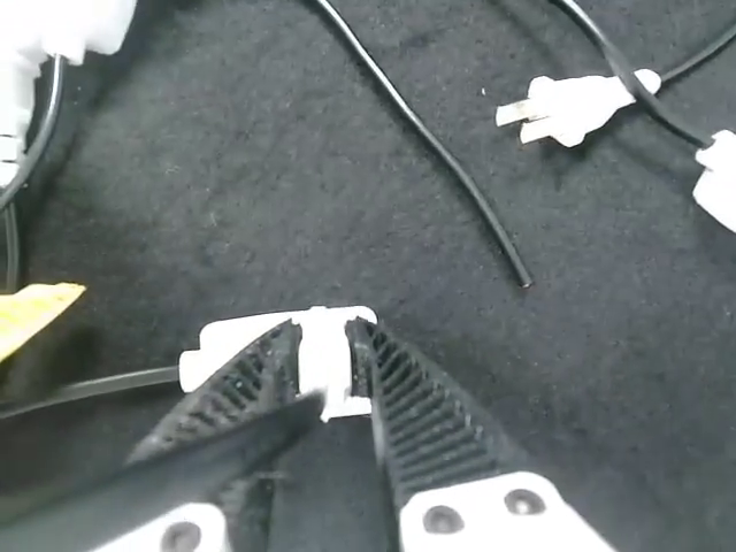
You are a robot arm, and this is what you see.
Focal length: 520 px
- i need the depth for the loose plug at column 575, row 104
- 149 mm
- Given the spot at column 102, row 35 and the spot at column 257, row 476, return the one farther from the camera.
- the spot at column 102, row 35
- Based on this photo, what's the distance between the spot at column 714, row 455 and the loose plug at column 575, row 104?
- 113 mm
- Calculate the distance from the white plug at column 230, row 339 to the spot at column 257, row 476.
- 56 mm
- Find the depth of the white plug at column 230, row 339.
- 137 mm
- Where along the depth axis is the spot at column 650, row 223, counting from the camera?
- 159 mm
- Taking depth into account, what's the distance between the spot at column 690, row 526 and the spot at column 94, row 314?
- 187 mm
